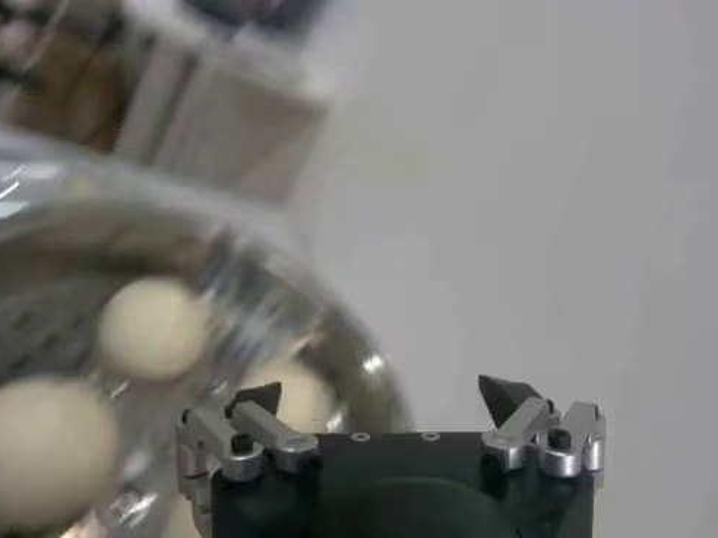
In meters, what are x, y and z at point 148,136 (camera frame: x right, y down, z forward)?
(-0.597, -0.375, 1.372)

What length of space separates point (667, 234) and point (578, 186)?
10.6cm

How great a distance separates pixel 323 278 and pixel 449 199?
0.271m

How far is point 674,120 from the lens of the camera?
0.453 meters

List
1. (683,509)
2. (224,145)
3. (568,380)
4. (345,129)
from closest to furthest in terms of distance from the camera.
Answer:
(683,509) < (568,380) < (345,129) < (224,145)

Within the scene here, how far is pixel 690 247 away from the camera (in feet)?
1.393

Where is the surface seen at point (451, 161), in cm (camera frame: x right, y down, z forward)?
(12.5, -14.5, 65.4)

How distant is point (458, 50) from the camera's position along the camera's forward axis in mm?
681

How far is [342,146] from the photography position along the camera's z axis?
84.6cm

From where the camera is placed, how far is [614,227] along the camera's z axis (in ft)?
1.568

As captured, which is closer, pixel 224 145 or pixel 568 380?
pixel 568 380

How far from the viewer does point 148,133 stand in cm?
136.9

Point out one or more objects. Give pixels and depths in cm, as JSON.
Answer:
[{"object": "steamer", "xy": [331, 351], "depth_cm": 40.2}]

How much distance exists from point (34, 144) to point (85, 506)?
60.3 cm

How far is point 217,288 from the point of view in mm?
418

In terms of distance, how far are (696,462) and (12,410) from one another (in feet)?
1.592

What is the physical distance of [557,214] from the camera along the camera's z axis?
52.6 cm

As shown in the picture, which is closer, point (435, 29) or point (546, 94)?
point (546, 94)
